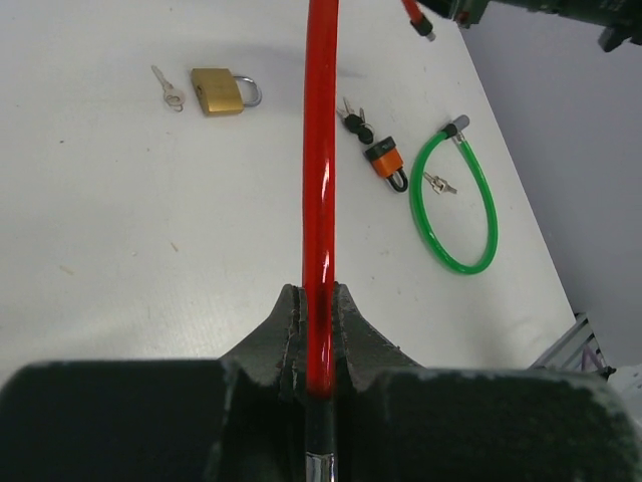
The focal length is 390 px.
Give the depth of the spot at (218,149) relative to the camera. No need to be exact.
39 centimeters
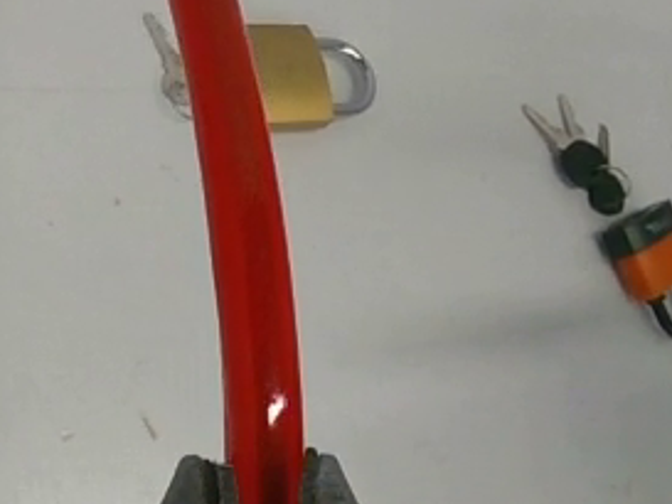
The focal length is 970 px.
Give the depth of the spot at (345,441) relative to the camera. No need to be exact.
41 centimeters
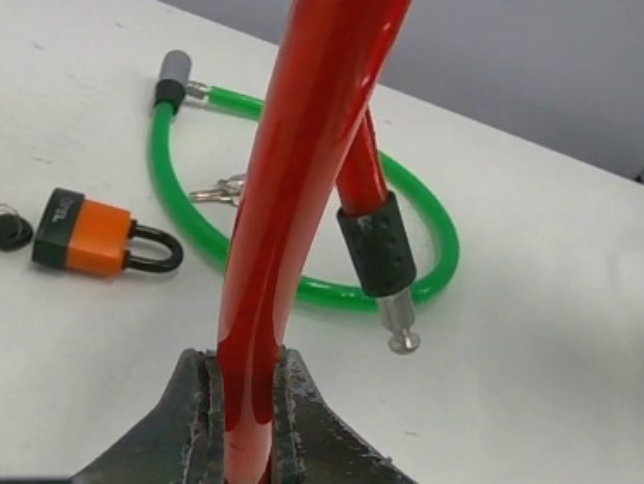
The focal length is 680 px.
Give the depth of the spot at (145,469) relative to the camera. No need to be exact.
8 centimeters
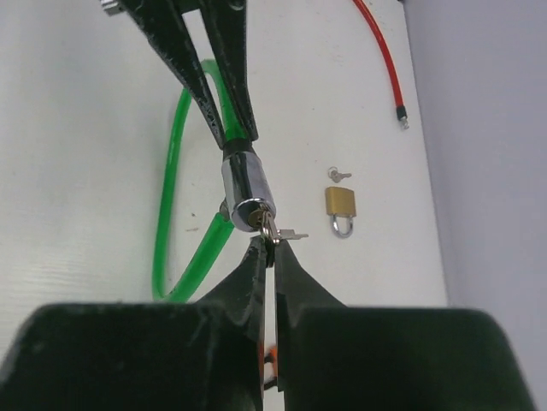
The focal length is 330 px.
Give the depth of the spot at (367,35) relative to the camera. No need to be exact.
65 centimeters
